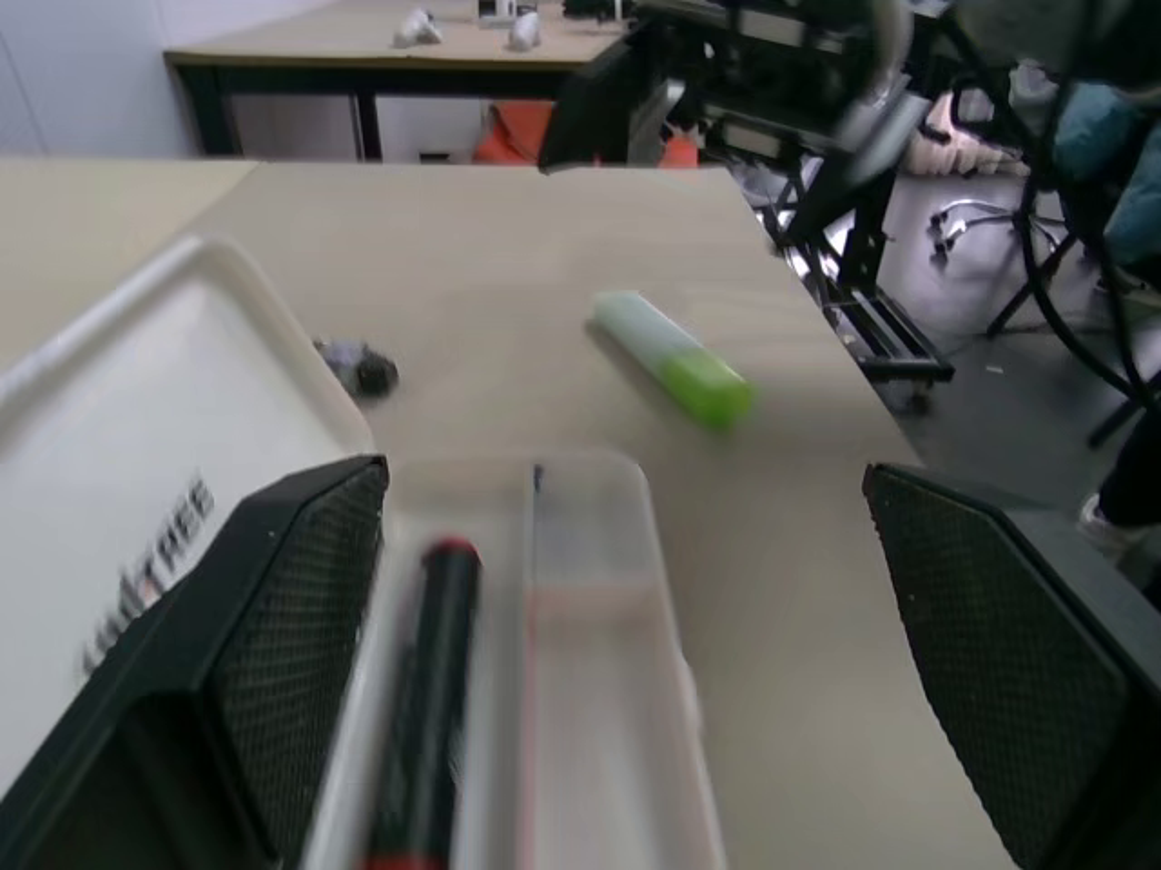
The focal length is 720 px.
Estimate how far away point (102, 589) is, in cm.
12.0
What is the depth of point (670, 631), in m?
0.184
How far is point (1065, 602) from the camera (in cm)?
6.3
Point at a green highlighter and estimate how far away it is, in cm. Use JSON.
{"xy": [670, 356], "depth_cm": 29.7}
